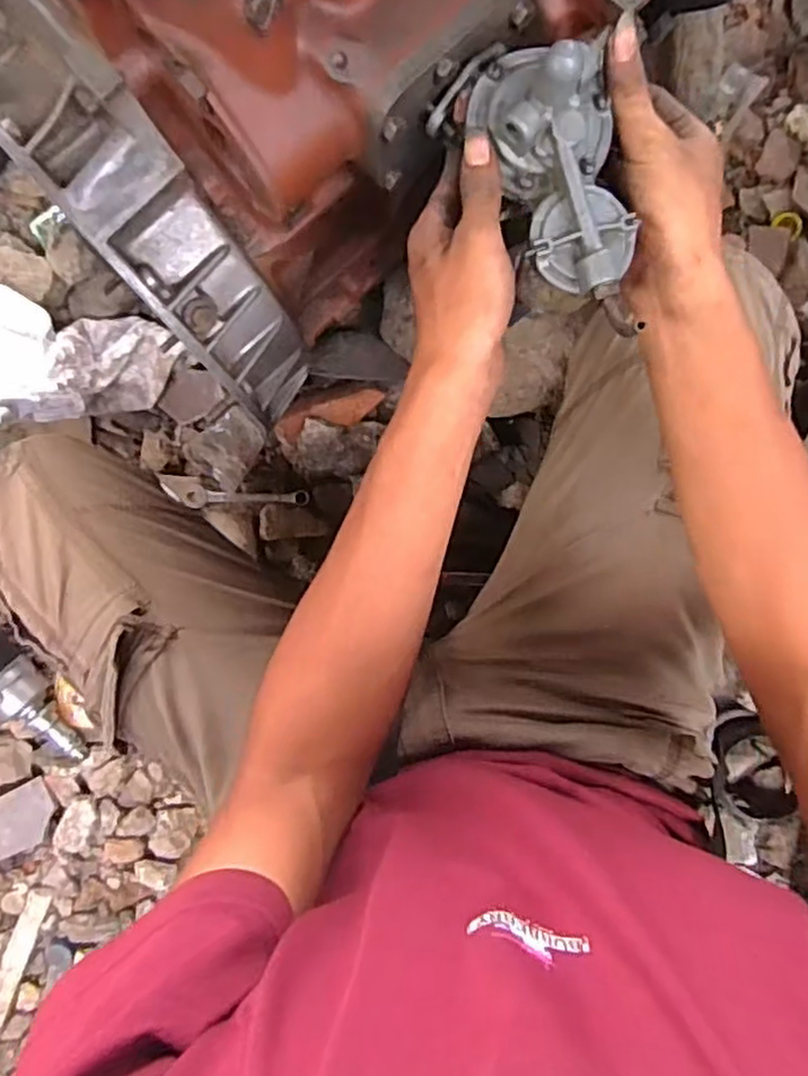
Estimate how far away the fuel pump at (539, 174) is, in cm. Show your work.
Edges: (575, 41), (621, 335)
Real size across the line of sight ≈ 15.2 cm
Size in pixels = √((621 − 575)² + (335 − 41)²) = 298 px
Focal length ≈ 710 px
Depth = focal length × real size ÷ size in pixels = 710 × 15.2 ÷ 298 = 36.2 cm
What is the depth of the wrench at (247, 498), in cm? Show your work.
Edges: (186, 495), (309, 500)
Real size across the line of sight ≈ 14.6 cm
Size in pixels = √((309 − 186)² + (500 − 495)²) = 123 px
Depth = focal length × real size ÷ size in pixels = 710 × 14.6 ÷ 123 = 84.3 cm
